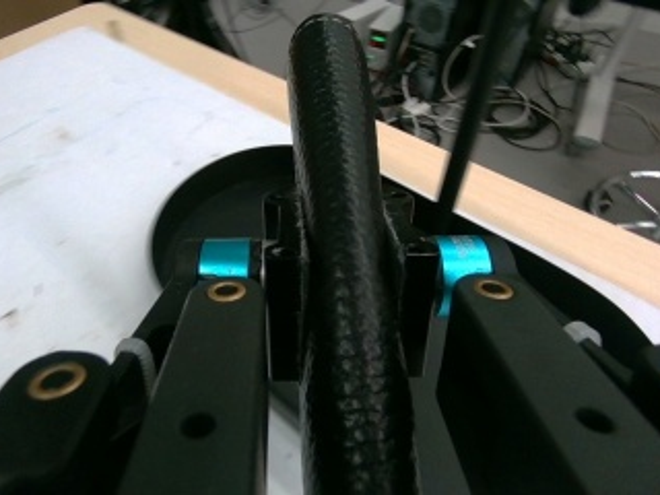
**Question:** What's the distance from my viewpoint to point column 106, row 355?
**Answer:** roughly 0.243 metres

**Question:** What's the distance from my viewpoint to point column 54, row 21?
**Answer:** roughly 0.513 metres

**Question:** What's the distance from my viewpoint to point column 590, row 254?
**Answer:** roughly 0.315 metres

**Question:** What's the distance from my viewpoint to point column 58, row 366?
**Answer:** roughly 0.059 metres

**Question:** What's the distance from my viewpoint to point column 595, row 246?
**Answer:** roughly 0.320 metres

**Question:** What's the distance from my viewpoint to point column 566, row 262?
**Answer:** roughly 0.303 metres

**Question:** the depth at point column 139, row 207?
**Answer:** roughly 0.315 metres

